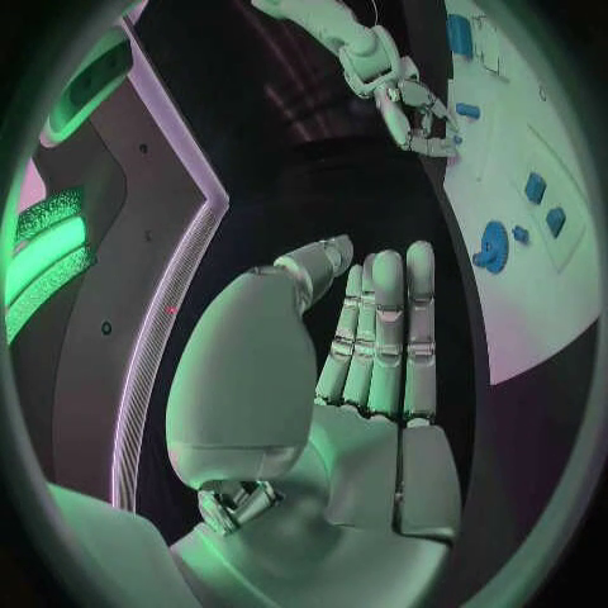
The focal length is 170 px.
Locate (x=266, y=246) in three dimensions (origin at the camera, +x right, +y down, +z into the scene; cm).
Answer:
(-25.9, -29.5, 108.9)

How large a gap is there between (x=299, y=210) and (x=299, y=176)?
341 mm

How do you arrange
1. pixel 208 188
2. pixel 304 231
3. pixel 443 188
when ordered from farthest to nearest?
pixel 208 188
pixel 304 231
pixel 443 188

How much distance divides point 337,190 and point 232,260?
0.853 m

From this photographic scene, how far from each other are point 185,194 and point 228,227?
500 mm

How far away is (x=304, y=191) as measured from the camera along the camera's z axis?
1119mm

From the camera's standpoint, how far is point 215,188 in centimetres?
149.5

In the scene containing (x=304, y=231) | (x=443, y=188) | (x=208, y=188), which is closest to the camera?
(x=443, y=188)

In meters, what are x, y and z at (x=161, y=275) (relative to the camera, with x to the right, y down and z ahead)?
(-1.203, -0.176, 1.116)

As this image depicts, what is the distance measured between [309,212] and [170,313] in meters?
1.318

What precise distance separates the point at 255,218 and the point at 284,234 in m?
0.413

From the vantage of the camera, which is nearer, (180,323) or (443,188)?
(443,188)

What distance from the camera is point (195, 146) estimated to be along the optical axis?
1.194 meters

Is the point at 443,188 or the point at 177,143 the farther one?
the point at 177,143

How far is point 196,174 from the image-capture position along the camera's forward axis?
1.279m

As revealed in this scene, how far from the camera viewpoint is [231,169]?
1.428 metres

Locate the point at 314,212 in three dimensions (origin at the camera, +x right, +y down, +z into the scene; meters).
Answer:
(0.056, -0.446, 1.002)

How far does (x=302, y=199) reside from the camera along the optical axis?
3.620 feet

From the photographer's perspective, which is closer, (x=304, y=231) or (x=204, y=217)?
(x=304, y=231)

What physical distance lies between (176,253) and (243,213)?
67.3 centimetres

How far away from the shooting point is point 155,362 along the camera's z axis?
106.7cm

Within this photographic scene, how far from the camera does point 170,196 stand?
3.585 ft

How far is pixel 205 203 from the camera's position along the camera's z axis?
1425 millimetres
